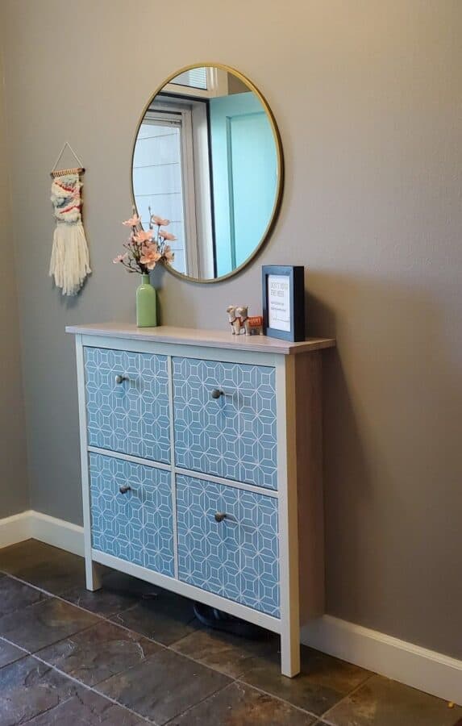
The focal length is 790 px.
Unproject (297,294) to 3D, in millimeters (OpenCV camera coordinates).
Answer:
(186, -192, 2189)

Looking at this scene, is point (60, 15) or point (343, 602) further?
point (60, 15)

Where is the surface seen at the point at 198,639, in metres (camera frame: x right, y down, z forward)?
(-0.10, 0.88, 2.50)

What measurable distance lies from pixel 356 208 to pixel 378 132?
0.68 ft

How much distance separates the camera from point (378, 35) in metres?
2.06

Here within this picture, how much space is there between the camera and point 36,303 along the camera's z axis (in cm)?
328

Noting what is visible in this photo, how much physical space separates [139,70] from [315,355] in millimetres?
1216

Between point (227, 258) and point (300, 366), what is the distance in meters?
0.51

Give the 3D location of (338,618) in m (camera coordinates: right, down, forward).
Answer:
(0.33, 0.77, 2.39)

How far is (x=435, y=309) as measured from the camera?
80.4 inches

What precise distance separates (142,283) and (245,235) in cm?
48

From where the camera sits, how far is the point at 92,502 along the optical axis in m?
2.84

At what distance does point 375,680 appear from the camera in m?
2.25

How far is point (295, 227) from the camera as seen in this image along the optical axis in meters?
2.32

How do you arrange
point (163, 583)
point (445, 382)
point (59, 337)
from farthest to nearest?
point (59, 337)
point (163, 583)
point (445, 382)

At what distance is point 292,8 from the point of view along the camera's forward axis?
2236 millimetres

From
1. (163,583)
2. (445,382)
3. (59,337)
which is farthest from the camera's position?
(59,337)

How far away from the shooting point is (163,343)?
2457mm

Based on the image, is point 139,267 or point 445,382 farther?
point 139,267

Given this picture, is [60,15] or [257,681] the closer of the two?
[257,681]

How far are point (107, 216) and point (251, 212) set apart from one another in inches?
28.5

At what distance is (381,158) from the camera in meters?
2.10

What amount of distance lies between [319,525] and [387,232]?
88 centimetres
